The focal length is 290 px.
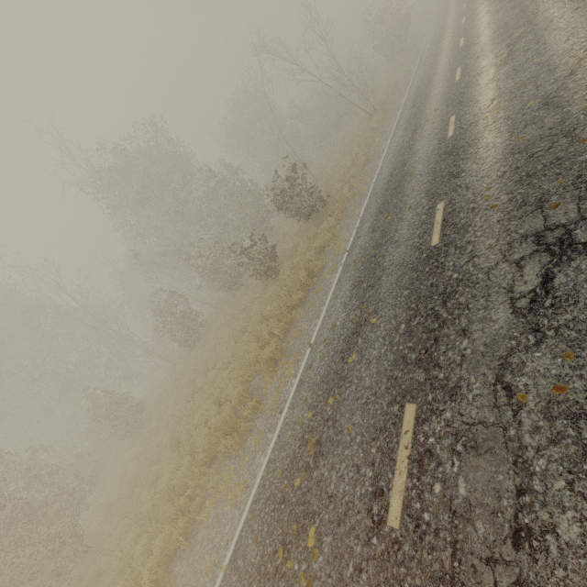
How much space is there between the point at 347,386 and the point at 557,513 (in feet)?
11.1

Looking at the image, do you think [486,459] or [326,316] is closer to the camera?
[486,459]

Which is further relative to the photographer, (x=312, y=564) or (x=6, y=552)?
(x=6, y=552)

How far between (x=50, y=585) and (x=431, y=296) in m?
15.3

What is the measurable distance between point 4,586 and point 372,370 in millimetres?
14241

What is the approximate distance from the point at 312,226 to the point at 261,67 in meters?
12.6

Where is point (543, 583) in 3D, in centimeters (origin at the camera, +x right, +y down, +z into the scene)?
(198, 229, 232)

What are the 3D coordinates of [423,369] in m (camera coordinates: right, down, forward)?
(1.97, 1.15, 4.46)

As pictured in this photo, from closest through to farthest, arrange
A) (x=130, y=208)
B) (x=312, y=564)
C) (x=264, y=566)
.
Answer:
(x=312, y=564), (x=264, y=566), (x=130, y=208)

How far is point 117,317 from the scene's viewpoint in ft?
73.3

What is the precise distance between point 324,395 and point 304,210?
11622 millimetres

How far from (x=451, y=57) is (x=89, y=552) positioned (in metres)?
28.4

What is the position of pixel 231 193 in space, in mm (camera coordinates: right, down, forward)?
(-4987, -8016, 23641)

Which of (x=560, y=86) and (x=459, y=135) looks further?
(x=459, y=135)

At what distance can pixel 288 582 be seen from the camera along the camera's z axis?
409 cm

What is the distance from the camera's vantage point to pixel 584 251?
3678mm

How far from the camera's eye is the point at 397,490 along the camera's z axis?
3.65 m

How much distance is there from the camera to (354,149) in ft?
61.5

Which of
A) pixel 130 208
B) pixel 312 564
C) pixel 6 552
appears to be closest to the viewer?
pixel 312 564

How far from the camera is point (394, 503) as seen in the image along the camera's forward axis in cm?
358

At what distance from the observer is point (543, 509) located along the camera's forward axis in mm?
2570

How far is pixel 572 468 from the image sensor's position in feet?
8.50

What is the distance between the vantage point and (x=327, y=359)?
22.5 ft
